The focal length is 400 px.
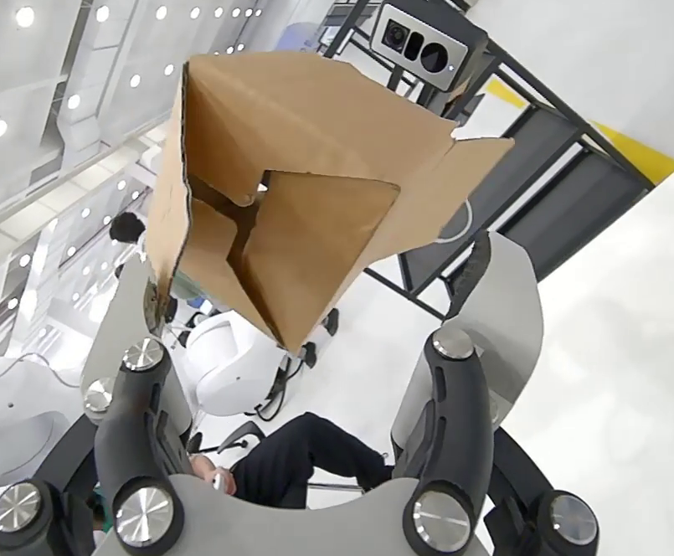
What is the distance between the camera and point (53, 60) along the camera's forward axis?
12.053 feet

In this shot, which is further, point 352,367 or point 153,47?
point 153,47

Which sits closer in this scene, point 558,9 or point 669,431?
point 669,431

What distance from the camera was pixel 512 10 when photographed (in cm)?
243.4

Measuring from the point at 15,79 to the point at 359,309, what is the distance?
156.56 inches

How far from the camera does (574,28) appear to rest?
5.744 feet

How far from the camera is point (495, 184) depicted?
1.245 meters

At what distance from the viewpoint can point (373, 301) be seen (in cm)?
249.8

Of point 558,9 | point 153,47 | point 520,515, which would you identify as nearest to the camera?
point 520,515

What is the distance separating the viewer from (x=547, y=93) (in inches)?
40.66

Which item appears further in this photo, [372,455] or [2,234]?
[2,234]

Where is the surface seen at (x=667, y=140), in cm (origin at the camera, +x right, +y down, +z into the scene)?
(96.8, -39.8, 112.6)

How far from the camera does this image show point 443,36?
0.741ft

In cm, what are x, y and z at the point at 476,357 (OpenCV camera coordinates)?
(2.9, 1.7, 8.9)

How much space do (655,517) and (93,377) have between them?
435 mm

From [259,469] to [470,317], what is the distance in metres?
1.256

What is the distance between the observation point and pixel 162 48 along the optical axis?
4852 mm

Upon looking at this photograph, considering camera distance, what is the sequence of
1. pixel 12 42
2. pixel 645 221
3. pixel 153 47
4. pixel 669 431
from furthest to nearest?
pixel 153 47, pixel 12 42, pixel 645 221, pixel 669 431

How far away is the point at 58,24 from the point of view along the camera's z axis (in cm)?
347.0

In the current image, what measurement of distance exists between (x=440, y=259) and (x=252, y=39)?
576.5 cm

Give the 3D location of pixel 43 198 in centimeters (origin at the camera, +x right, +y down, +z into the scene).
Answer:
(-339.7, -90.4, 426.0)

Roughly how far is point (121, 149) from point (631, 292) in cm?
596.9

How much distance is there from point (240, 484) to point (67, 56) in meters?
4.855
